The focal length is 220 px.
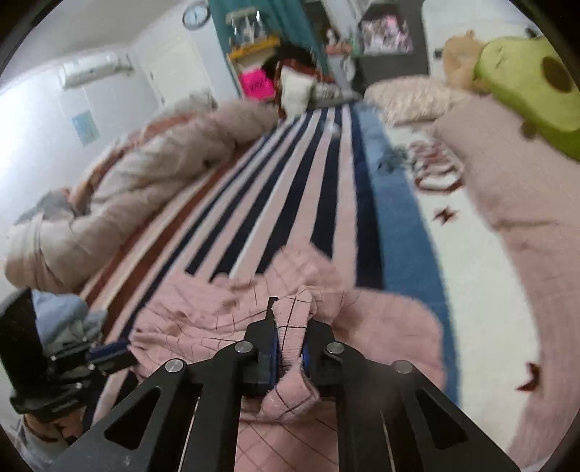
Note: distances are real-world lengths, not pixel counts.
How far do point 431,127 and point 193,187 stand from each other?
71.9cm

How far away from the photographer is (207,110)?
73.8 centimetres

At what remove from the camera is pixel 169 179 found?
2.064ft

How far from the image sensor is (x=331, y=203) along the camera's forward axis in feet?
1.165

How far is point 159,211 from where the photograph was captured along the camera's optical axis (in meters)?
0.599

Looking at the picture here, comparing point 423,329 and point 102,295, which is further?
point 102,295

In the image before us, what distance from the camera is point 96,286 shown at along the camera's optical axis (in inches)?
16.15

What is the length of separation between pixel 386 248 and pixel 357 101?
1.679 m

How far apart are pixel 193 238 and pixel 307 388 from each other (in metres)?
0.406

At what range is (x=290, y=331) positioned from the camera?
0.096 meters

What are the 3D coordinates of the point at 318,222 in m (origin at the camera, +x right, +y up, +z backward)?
(0.051, 0.037, -0.329)

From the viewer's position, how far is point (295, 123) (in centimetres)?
88.7

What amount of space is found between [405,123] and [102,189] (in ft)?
3.142

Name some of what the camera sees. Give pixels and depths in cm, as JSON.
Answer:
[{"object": "pants", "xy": [290, 326], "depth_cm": 9.9}]

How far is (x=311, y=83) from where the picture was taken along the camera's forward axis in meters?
1.385

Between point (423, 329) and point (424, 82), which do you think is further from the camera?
point (424, 82)

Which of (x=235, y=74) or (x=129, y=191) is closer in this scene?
(x=129, y=191)

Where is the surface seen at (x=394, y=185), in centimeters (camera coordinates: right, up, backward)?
(18.6, 10.5, -33.5)
